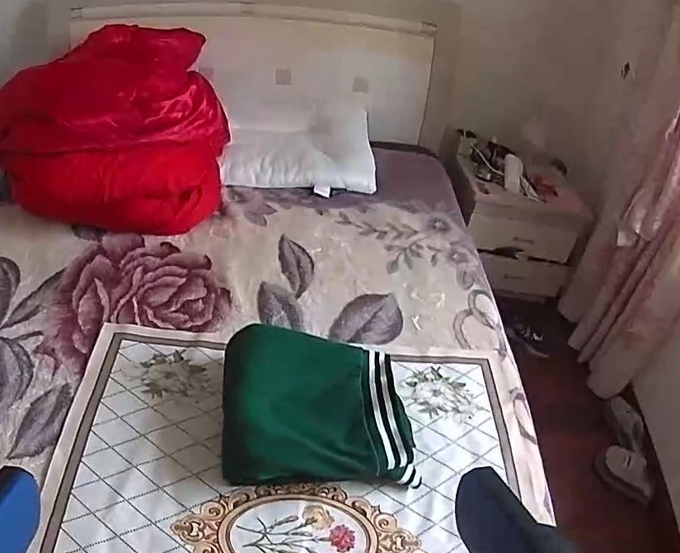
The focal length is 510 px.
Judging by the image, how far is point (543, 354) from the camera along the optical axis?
1.861m

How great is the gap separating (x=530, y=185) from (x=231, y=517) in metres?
1.692

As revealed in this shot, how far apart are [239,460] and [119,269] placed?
0.666m

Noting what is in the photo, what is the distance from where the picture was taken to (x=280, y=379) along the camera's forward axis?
906 mm

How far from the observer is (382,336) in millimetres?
1176

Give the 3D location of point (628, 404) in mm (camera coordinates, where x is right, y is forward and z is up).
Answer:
(1133, 1668, -445)

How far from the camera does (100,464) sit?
766 millimetres

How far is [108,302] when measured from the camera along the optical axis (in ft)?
3.648

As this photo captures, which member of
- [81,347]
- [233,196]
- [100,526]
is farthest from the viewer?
[233,196]

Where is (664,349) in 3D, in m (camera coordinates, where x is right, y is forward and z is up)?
(1.200, 1.547, -0.225)

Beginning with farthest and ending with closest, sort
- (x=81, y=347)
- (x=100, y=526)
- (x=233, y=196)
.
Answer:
(x=233, y=196) → (x=81, y=347) → (x=100, y=526)

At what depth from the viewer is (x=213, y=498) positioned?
768mm

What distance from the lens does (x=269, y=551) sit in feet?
2.344

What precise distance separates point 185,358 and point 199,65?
126.3 cm

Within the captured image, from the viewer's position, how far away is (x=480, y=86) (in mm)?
1950

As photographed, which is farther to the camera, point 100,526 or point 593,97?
point 593,97

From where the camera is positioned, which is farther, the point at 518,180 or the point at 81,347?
the point at 518,180

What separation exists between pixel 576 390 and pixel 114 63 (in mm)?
1941

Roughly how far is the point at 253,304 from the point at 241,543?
597 mm

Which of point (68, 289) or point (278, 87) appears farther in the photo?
point (278, 87)

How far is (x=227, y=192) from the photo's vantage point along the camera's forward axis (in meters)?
1.538

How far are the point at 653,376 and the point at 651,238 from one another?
505mm

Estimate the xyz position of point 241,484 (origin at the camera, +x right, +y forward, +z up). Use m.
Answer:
(-0.161, 0.796, -0.356)
